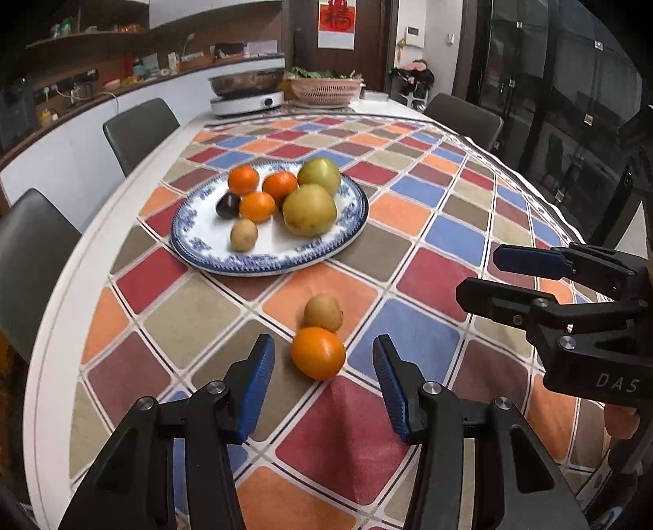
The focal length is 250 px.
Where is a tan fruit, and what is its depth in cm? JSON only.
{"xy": [323, 312], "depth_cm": 16.2}
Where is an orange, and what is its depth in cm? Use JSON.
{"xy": [316, 350], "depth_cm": 13.9}
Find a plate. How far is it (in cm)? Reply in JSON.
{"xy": [198, 234], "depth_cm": 23.2}
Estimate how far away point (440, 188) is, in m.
0.33
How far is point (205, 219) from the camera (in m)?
0.25
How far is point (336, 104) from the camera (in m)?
0.66
